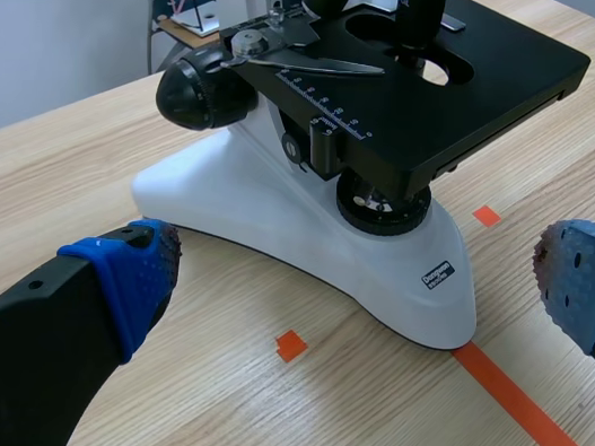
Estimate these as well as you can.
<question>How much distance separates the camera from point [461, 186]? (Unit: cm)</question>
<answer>The depth is 41.7 cm.</answer>
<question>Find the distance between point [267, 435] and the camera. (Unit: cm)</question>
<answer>Close to 28.0 cm.</answer>
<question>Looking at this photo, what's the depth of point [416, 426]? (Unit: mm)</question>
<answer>Estimated at 278 mm.</answer>
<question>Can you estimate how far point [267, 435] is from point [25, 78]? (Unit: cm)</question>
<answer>About 132.2 cm apart.</answer>
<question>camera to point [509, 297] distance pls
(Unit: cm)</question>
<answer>It's about 33.7 cm away.</answer>
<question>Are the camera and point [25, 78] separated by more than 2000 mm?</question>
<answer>Nope.</answer>
